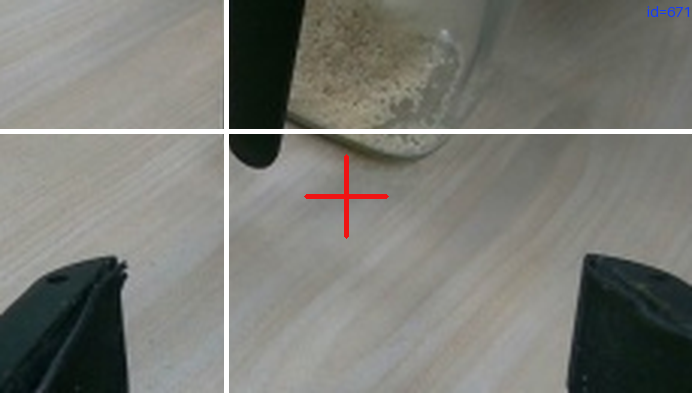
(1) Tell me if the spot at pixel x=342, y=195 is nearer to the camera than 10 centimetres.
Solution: No.
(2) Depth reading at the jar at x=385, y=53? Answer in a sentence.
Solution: I'd estimate 17.4 centimetres.
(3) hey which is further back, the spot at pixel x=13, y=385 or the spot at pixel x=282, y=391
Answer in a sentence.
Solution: The spot at pixel x=282, y=391 is more distant.
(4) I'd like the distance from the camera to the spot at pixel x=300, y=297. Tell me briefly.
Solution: Around 16.3 centimetres.
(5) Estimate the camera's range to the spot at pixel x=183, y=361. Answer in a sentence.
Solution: That's 14.8 centimetres.
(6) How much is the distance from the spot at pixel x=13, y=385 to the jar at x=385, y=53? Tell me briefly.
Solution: Straight line: 13.2 centimetres.
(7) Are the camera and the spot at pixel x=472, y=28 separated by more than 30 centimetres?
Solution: No.
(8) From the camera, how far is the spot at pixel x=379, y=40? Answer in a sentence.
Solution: I'd say 17.2 centimetres.
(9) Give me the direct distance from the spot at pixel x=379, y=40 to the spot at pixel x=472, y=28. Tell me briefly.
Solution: Just about 2.3 centimetres.
